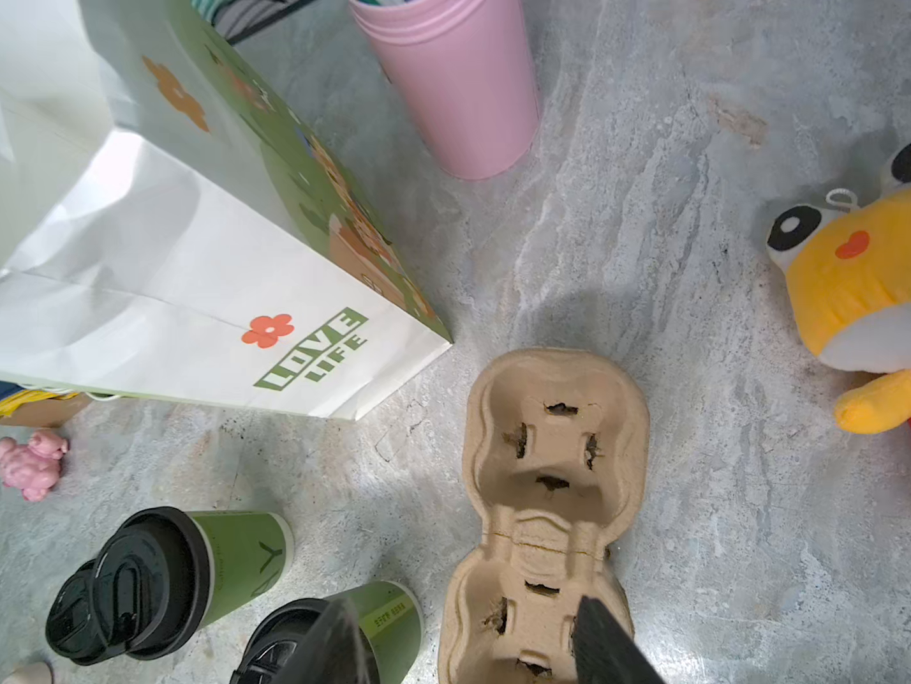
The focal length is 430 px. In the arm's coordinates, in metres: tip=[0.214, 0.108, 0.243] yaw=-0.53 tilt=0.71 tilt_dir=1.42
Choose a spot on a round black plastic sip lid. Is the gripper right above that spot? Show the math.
Round black plastic sip lid: at (149, 589)
Going straight down, the gripper lands at: (544, 524)
Gap right in the picture ≈ -0.245 m
Gap up in the picture ≈ -0.039 m
Picture right, in the arm's axes = (cos(yaw), sin(yaw)) = (cos(-0.53), sin(-0.53)) = (0.863, -0.506)
Picture up, in the arm's axes = (-sin(yaw), cos(yaw)) = (0.506, 0.863)
Move = gap right * picture right + gap up * picture up = -0.245 * (0.863, -0.506) + (-0.039) * (0.506, 0.863) = (-0.231, 0.090) m
Target = tip + move = (0.214, 0.108) + (-0.231, 0.090) = (-0.017, 0.198) m
Length of the move = sqrt((-0.231)^2 + 0.090^2) = 0.248 m
Lined up (within 0.02 m)? 0.248 >= 0.02, so no
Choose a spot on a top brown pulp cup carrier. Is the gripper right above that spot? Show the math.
Top brown pulp cup carrier: at (557, 416)
Going straight down, the gripper lands at: (544, 524)
Gap right in the picture ≈ 0.007 m
Gap up in the picture ≈ 0.061 m
Picture right, in the arm's axes = (cos(yaw), sin(yaw)) = (cos(-0.53), sin(-0.53)) = (0.863, -0.506)
Picture up, in the arm's axes = (-sin(yaw), cos(yaw)) = (0.506, 0.863)
Move = gap right * picture right + gap up * picture up = 0.007 * (0.863, -0.506) + 0.061 * (0.506, 0.863) = (0.037, 0.049) m
Target = tip + move = (0.214, 0.108) + (0.037, 0.049) = (0.251, 0.157) m
Length of the move = sqrt(0.037^2 + 0.049^2) = 0.061 m
Lined up (within 0.02 m)? 0.061 >= 0.02, so no
